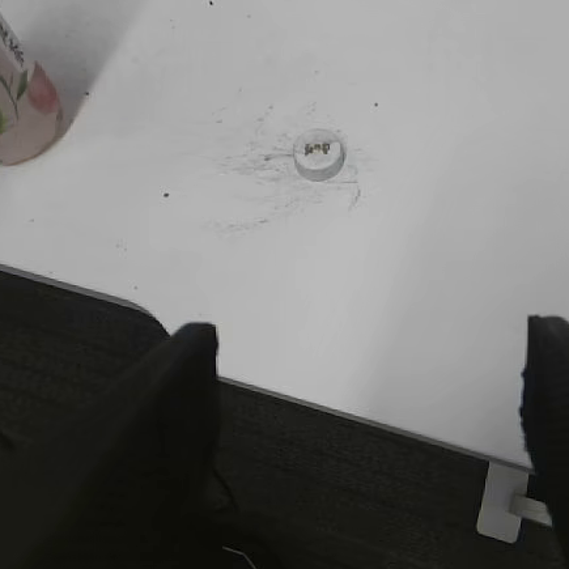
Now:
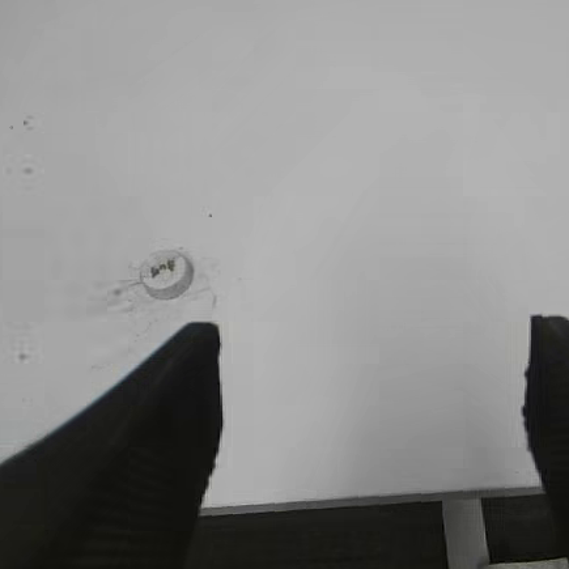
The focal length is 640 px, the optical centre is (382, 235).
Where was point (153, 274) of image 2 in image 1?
[306, 151]
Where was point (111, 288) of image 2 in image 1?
[262, 153]
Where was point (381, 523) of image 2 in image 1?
hidden
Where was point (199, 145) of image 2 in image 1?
[383, 23]
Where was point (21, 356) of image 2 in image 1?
[165, 194]
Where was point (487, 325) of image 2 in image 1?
out of view
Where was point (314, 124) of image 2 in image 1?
[512, 32]
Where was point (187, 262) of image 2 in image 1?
[342, 148]
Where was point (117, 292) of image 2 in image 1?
[266, 158]
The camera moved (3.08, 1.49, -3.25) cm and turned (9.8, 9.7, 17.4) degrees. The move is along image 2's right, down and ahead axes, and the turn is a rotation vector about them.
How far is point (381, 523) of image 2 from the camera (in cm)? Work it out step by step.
In image 1: hidden, so can't triangulate
Depth by eye ≈ 109.9 cm
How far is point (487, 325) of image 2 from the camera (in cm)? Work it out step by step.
In image 1: out of view, so can't triangulate
Depth by eye ≈ 39.2 cm
